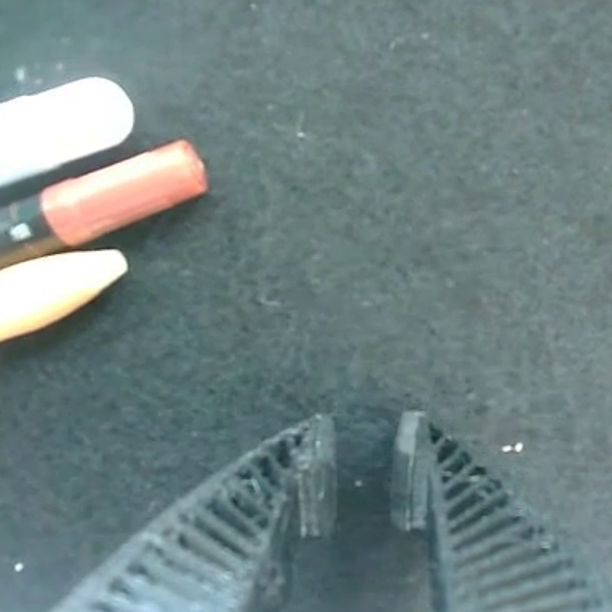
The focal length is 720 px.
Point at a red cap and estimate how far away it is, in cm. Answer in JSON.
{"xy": [123, 192], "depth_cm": 13.1}
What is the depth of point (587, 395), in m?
0.14
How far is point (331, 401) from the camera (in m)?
0.14
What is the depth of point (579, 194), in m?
0.14
